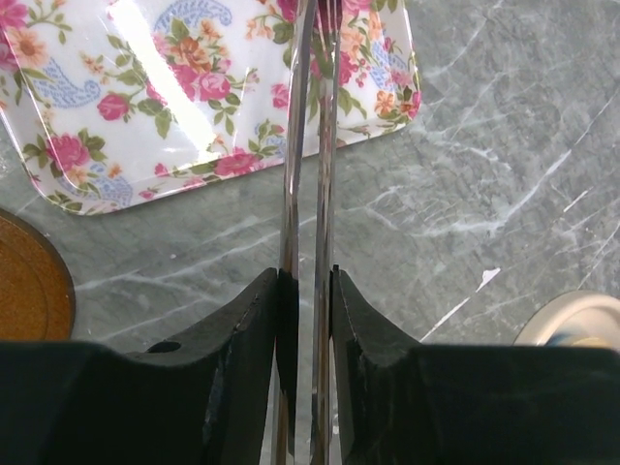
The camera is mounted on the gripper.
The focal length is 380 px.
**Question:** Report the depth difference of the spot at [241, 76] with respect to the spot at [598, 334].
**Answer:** Approx. -12.4 centimetres.

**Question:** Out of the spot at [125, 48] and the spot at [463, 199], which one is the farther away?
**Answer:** The spot at [463, 199].

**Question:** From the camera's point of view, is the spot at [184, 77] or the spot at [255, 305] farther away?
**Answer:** The spot at [184, 77].

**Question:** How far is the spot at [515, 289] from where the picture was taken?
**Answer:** Approx. 30.8 centimetres.

